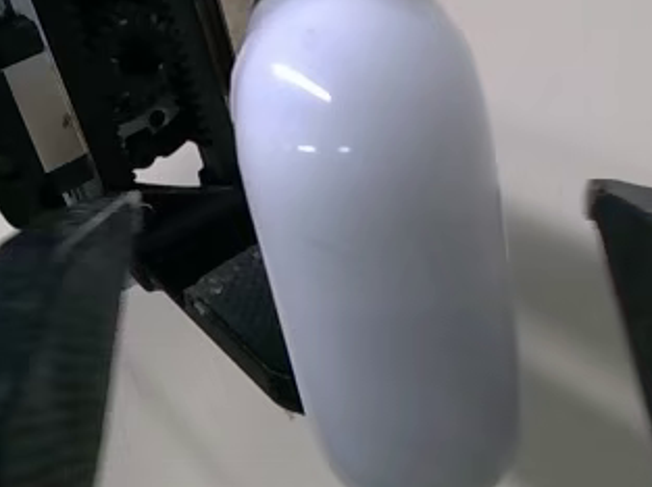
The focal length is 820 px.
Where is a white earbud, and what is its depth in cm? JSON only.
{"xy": [359, 107], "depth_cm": 7.1}
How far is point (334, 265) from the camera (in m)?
0.073
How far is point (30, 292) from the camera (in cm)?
7.1
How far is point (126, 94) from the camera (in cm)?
13.5
